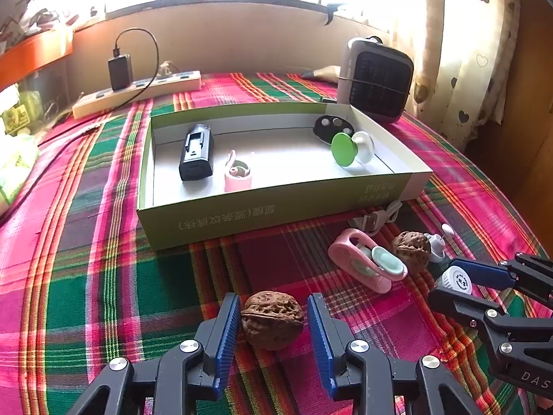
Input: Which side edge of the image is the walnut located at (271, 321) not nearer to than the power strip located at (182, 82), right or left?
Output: left
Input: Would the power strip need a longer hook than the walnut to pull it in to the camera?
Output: yes
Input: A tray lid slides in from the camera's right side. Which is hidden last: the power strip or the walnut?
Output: the power strip
